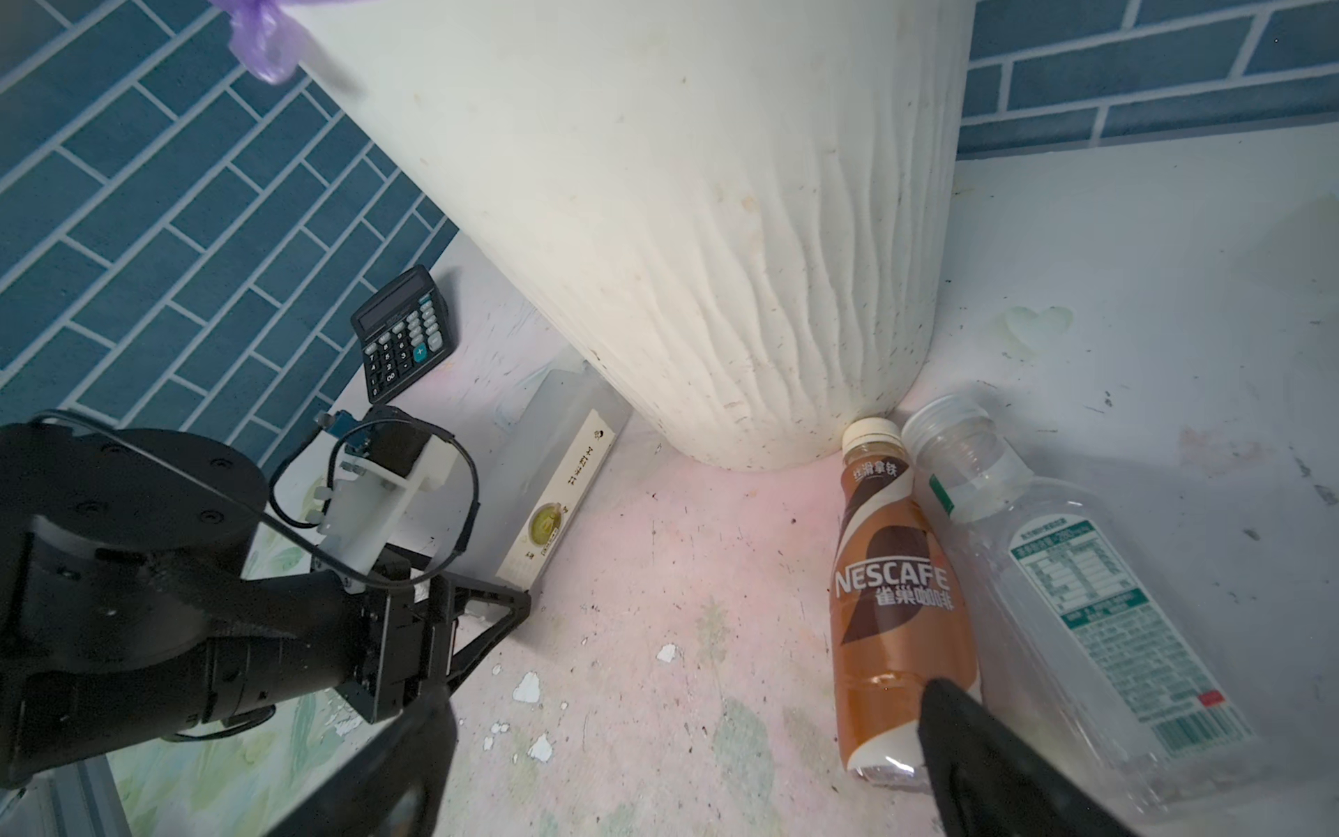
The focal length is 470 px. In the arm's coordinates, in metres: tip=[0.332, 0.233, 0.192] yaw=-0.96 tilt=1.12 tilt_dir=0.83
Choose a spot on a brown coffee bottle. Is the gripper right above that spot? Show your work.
Brown coffee bottle: at (898, 602)
Spot straight below the gripper: (824, 756)
Error right in the picture ≈ 0.049 m
Error up in the picture ≈ 0.047 m
Picture right, in the arm's axes = (cos(yaw), sin(yaw)) = (cos(-0.96), sin(-0.96)) = (0.574, -0.819)
Picture up, in the arm's axes = (-sin(yaw), cos(yaw)) = (0.819, 0.574)
Move = error right · picture right + error up · picture up = 0.049 · (0.574, -0.819) + 0.047 · (0.819, 0.574) = (0.067, -0.013) m
Target = tip + move = (0.332, 0.233) + (0.067, -0.013) = (0.399, 0.220) m
Length of the move = √(0.067² + (-0.013)²) = 0.068 m
Lined up (within 0.02 m)? 0.068 ≥ 0.02, so no
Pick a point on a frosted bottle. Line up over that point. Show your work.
Frosted bottle: at (1105, 609)
Spot straight below the gripper: (824, 756)
Error right in the picture ≈ 0.116 m
Error up in the picture ≈ 0.036 m
Picture right, in the arm's axes = (cos(yaw), sin(yaw)) = (cos(-0.96), sin(-0.96)) = (0.574, -0.819)
Picture up, in the arm's axes = (-sin(yaw), cos(yaw)) = (0.819, 0.574)
Move = error right · picture right + error up · picture up = 0.116 · (0.574, -0.819) + 0.036 · (0.819, 0.574) = (0.096, -0.074) m
Target = tip + move = (0.332, 0.233) + (0.096, -0.074) = (0.428, 0.159) m
Length of the move = √(0.096² + (-0.074)²) = 0.121 m
Lined up before the move (within 0.02 m)? 0.121 ≥ 0.02, so no
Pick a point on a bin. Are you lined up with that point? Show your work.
Bin: at (689, 253)
Spot straight below the gripper: (824, 756)
Error right in the picture ≈ 0.007 m (as if seen from straight overhead; perspective puts the point's pixel left of the landing spot)
Error up in the picture ≈ 0.129 m
Picture right, in the arm's axes = (cos(yaw), sin(yaw)) = (cos(-0.96), sin(-0.96)) = (0.574, -0.819)
Picture up, in the arm's axes = (-sin(yaw), cos(yaw)) = (0.819, 0.574)
Move = error right · picture right + error up · picture up = 0.007 · (0.574, -0.819) + 0.129 · (0.819, 0.574) = (0.110, 0.068) m
Target = tip + move = (0.332, 0.233) + (0.110, 0.068) = (0.442, 0.301) m
Length of the move = √(0.110² + 0.068²) = 0.129 m
Lined up (within 0.02 m)? 0.129 ≥ 0.02, so no
